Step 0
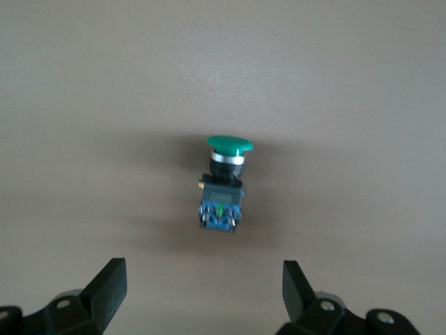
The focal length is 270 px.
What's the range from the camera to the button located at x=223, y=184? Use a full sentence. The z-distance from the camera to the button located at x=223, y=184 is 22.9 cm.
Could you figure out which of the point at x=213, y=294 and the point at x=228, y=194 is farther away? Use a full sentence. Depth comparison of the point at x=213, y=294 and the point at x=228, y=194: the farther is the point at x=213, y=294.
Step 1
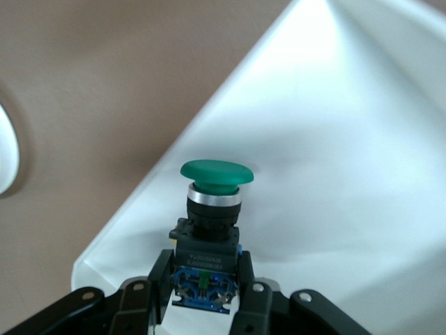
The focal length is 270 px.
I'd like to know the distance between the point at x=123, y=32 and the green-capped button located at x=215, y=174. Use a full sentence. Going straight from the point at x=123, y=32 to the green-capped button located at x=215, y=174 covers 14.8 cm.
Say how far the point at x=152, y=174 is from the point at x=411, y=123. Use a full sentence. distance from the point at x=152, y=174 to the point at x=411, y=123 is roughly 20.2 cm
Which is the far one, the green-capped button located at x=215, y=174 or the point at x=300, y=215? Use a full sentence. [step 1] Out of the green-capped button located at x=215, y=174 and the point at x=300, y=215, the one further from the camera is the point at x=300, y=215.
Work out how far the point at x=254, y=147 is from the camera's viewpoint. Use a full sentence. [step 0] The point at x=254, y=147 appears at a camera distance of 24.4 cm.
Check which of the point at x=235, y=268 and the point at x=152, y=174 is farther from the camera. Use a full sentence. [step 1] When the point at x=235, y=268 and the point at x=152, y=174 are compared by camera distance, the farther is the point at x=152, y=174.
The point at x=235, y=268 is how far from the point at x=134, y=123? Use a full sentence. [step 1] The vector from the point at x=134, y=123 to the point at x=235, y=268 has a length of 15.7 cm.
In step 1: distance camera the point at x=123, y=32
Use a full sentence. From the lens, the point at x=123, y=32 is about 21.2 cm away.
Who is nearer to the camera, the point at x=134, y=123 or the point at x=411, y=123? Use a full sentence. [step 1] Of the point at x=134, y=123 and the point at x=411, y=123, the lower depth value goes to the point at x=411, y=123.
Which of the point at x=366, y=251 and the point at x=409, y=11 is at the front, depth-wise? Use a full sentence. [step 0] Looking at the point at x=366, y=251 and the point at x=409, y=11, what sits nearer the lens is the point at x=409, y=11.
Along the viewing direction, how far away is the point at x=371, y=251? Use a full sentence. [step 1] The point at x=371, y=251 has a depth from the camera of 21.6 cm.
